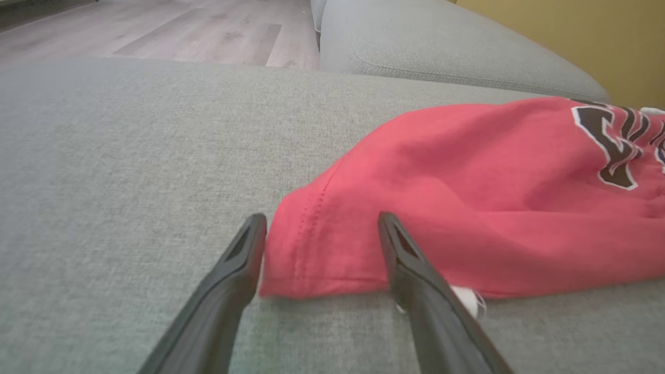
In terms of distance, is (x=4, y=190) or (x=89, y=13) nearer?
(x=4, y=190)

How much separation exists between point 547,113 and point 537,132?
22 mm

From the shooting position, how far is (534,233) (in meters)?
0.12

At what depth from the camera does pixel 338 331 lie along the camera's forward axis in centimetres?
9.9

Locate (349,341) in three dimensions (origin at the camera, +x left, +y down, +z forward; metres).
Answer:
(-0.006, 0.055, 0.097)

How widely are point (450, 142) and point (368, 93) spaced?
130 mm

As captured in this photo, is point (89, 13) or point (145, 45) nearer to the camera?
point (145, 45)

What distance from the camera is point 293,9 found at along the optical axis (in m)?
2.52

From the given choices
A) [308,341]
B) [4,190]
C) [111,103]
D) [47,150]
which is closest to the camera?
[308,341]

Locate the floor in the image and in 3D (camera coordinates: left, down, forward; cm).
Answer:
(182, 30), at (90.5, -94.9, 167.2)

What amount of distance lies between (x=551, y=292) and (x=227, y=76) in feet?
0.94

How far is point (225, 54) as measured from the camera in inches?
55.75

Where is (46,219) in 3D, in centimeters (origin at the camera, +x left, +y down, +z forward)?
(13.0, 1.4, 11.8)

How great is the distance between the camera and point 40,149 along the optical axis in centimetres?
15.3

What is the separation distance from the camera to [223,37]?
1.65 metres

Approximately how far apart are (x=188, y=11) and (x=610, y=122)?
2.61 m

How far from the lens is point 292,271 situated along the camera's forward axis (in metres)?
0.10

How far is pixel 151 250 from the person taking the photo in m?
0.11
